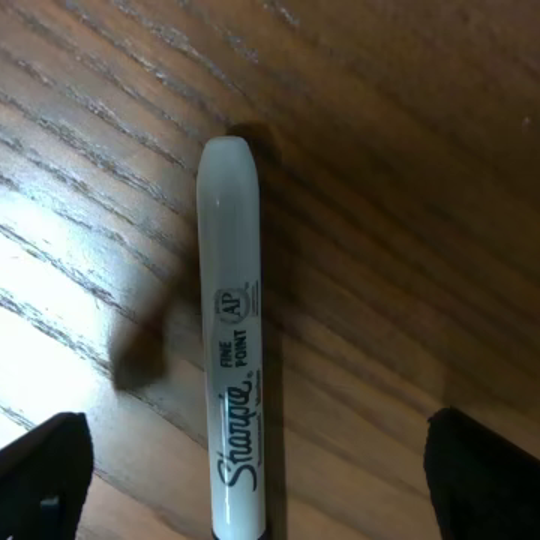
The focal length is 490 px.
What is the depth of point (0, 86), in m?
0.086
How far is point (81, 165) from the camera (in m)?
0.091
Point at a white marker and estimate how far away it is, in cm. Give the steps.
Pixel: (230, 248)
Edges: (204, 338), (261, 337)
Size in pixels = sqrt((261 - 204)**2 + (338 - 337)**2) = 57 px
Real size ~ 1.1 cm
Distance from the camera = focal length * real size / size in pixels = 490 * 1.1 / 57 = 9.5 cm
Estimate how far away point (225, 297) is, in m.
0.090
